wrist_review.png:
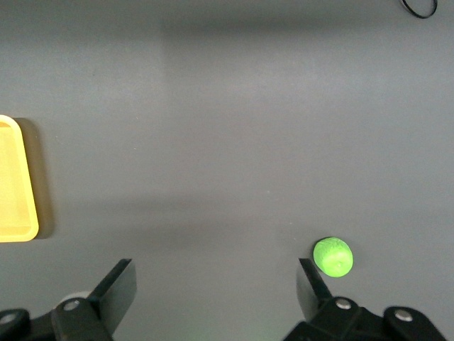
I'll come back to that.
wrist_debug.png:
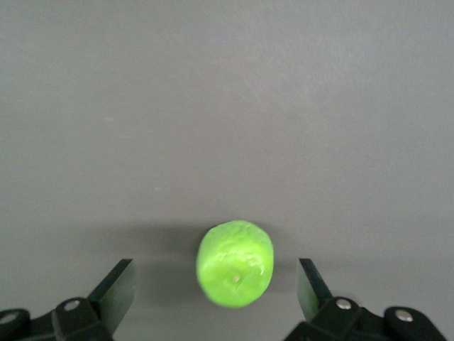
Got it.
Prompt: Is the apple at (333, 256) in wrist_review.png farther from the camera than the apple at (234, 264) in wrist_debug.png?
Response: Yes

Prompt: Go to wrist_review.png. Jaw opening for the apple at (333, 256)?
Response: Roughly 7.5 cm

